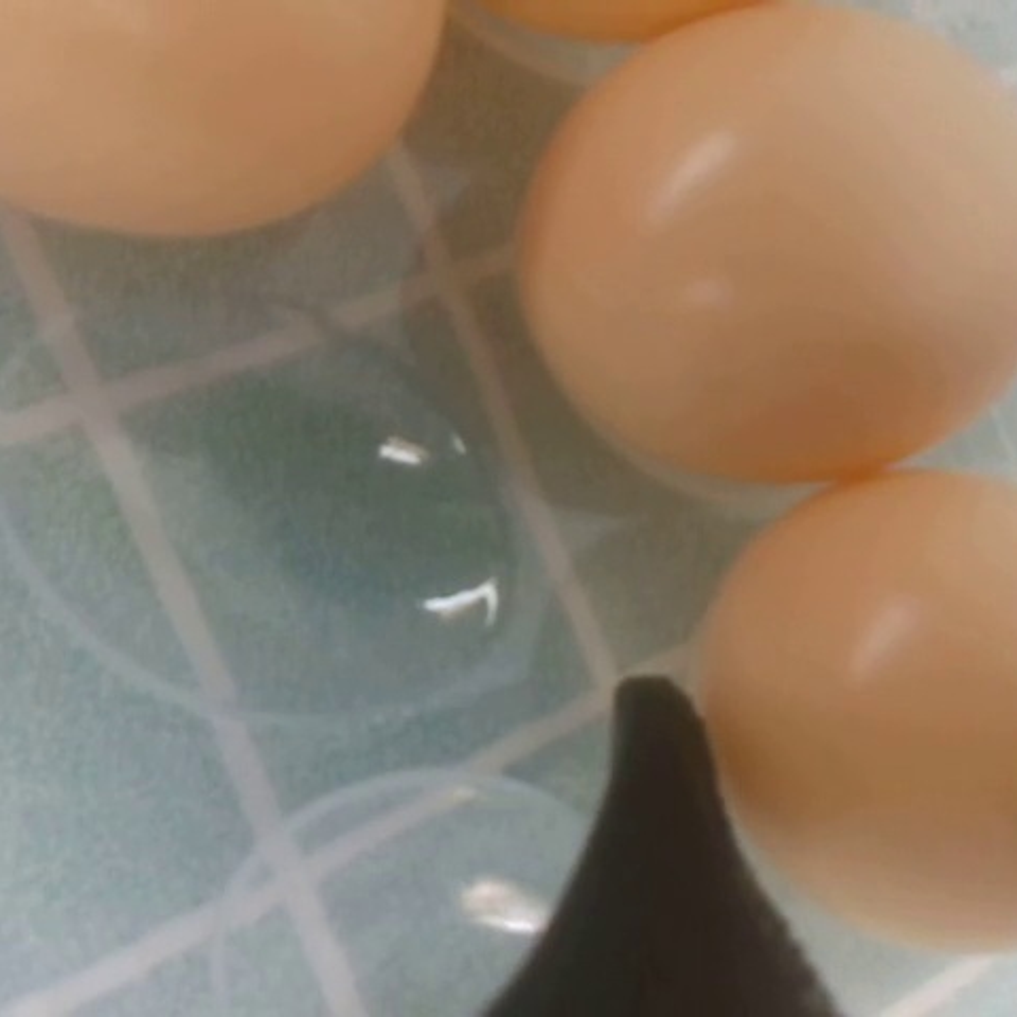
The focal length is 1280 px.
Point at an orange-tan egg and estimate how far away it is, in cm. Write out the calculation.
Position in the image: (924, 679)
Edges: (923, 473), (923, 946)
Size in the image = 946 - 473 = 473 px
Real size ≈ 4.2 cm
Distance = focal length · real size / size in the image = 1280 · 4.2 / 473 = 11.4 cm
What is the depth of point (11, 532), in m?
0.12
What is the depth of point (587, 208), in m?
0.12
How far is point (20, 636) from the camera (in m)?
0.12
